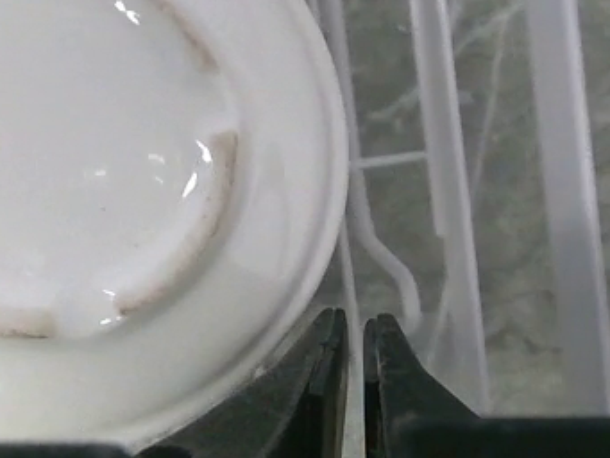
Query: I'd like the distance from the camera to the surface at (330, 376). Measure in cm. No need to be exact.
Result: 11 cm
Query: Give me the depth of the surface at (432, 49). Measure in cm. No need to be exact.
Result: 23 cm
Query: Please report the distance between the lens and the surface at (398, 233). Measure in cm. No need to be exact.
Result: 23 cm
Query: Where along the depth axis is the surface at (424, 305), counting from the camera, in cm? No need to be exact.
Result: 23 cm
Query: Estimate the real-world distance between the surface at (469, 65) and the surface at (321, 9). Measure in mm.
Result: 54 mm
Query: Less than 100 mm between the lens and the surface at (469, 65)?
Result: no
